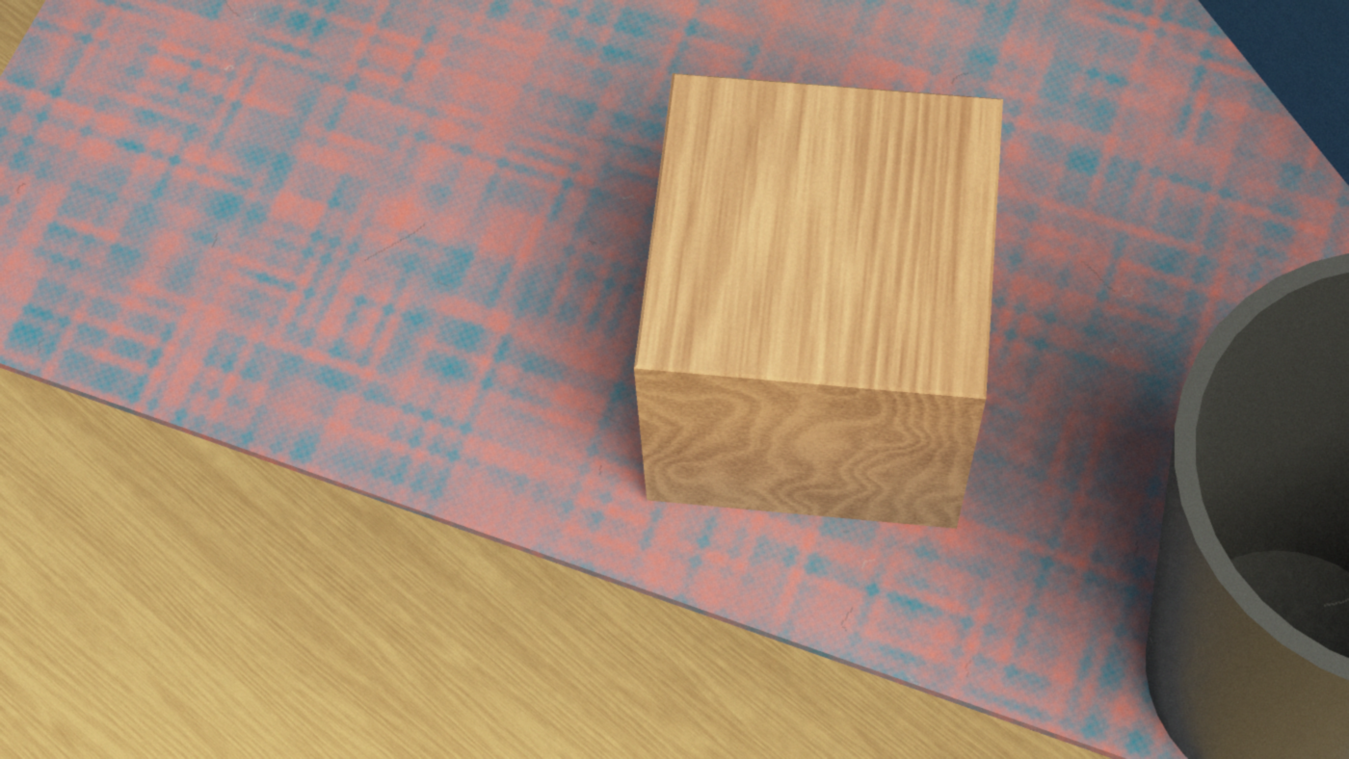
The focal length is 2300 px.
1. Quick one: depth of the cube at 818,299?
About 378 millimetres
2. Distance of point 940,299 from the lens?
About 377 millimetres
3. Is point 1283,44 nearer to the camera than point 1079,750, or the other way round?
Point 1283,44
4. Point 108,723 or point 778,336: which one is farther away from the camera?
Point 108,723
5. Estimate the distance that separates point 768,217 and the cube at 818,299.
About 17 millimetres
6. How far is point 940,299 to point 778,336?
About 28 millimetres
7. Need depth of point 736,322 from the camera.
About 376 millimetres
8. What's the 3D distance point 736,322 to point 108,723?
About 862 millimetres
